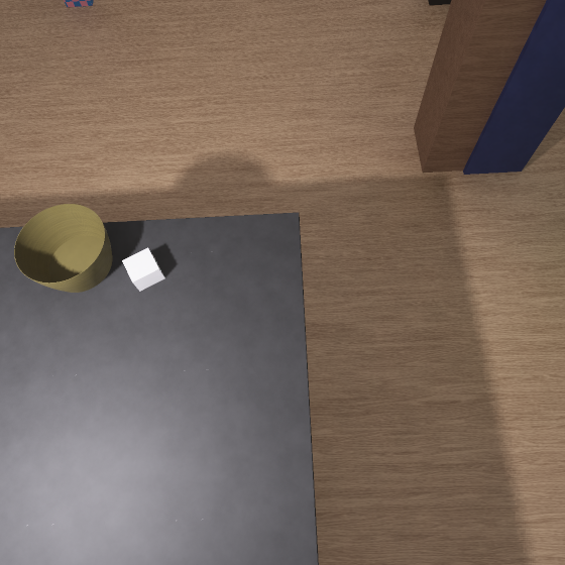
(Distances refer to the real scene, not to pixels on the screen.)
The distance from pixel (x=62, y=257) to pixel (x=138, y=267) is 23.6 centimeters.
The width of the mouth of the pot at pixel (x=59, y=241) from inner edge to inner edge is 20.8 centimeters.
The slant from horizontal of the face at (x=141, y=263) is 0°.
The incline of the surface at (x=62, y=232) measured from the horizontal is 74°.
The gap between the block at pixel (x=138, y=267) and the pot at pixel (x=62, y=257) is 3.4 centimeters.
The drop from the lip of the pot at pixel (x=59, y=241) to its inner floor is 10.9 centimeters.
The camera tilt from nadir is 25°.
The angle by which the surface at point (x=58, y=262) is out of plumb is 90°.
